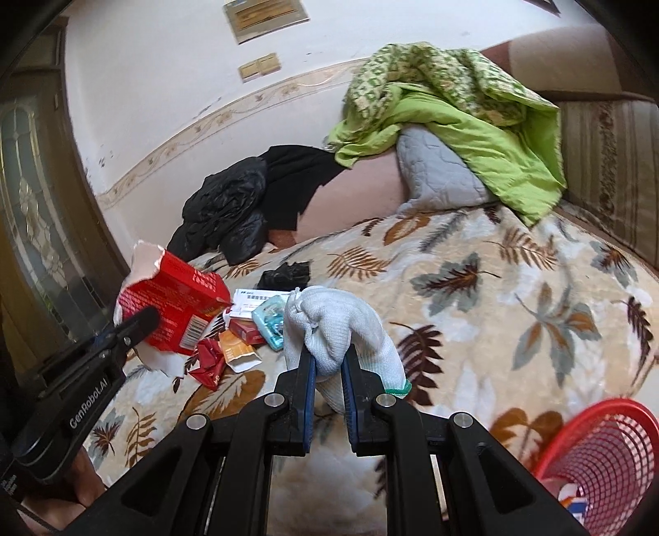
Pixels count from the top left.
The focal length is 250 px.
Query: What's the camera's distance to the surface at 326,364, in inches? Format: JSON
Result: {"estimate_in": 4.2}
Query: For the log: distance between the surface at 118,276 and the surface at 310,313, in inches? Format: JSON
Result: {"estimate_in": 55.0}
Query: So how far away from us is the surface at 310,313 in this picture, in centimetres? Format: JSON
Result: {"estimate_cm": 11.7}
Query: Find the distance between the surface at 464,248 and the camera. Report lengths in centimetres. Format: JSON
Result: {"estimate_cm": 44.2}
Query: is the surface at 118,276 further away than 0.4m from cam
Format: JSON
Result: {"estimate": true}
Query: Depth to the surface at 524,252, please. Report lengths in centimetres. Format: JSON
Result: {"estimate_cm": 34.5}
